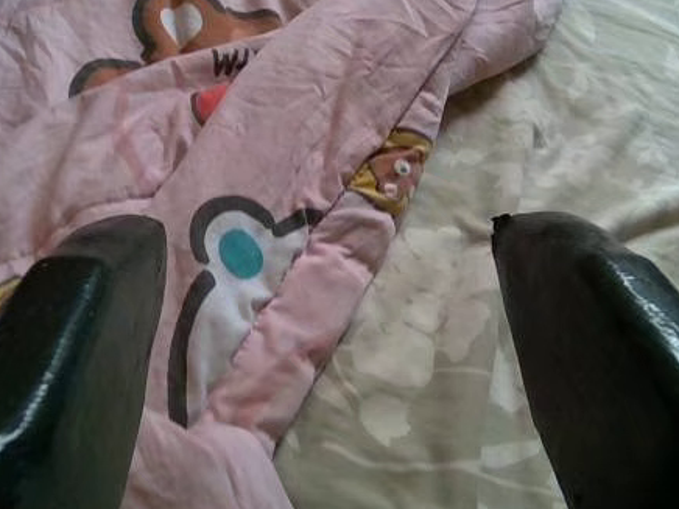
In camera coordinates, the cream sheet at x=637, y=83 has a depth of 0.537m.
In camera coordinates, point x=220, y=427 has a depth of 0.281m.
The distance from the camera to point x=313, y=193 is 0.367m.
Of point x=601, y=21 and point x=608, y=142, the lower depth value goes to point x=608, y=142.
